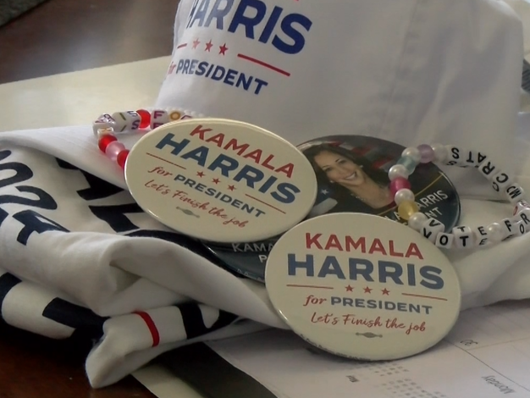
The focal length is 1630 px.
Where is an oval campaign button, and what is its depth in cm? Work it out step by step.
Position in the image: (362, 286)
Edge pixels: (267, 263), (458, 311)
Size in the image = sqrt((458 - 267)^2 + (311 - 263)^2) = 197 px
Physical size ≈ 7.5 cm
Depth = focal length * physical size / size in the image = 1630 * 7.5 / 197 = 62.1 cm
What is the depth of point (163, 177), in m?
0.646
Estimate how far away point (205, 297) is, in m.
0.608
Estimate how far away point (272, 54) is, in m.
0.684
